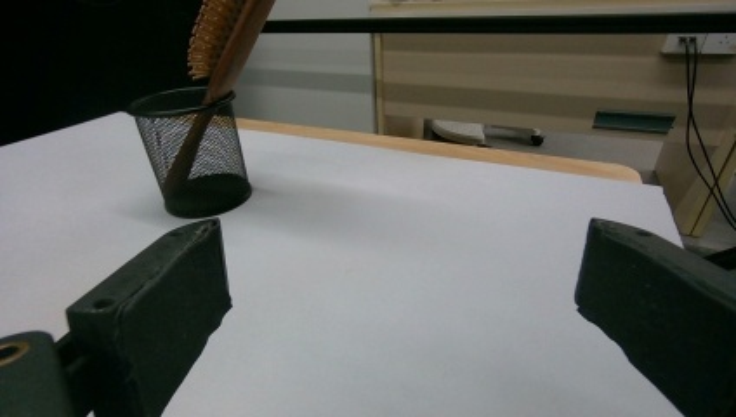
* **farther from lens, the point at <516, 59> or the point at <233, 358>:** point at <516, 59>
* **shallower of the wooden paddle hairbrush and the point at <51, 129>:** wooden paddle hairbrush
